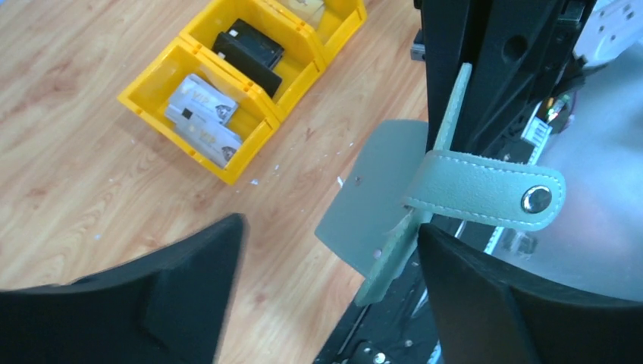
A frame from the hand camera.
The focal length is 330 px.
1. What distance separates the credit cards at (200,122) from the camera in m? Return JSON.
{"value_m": 0.482}
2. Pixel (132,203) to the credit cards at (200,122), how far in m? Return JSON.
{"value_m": 0.155}
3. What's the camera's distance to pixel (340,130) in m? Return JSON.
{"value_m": 0.538}
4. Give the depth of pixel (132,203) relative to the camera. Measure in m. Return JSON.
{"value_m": 0.476}
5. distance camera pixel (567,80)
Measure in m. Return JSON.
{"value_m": 0.470}
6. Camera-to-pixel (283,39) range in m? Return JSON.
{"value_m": 0.509}
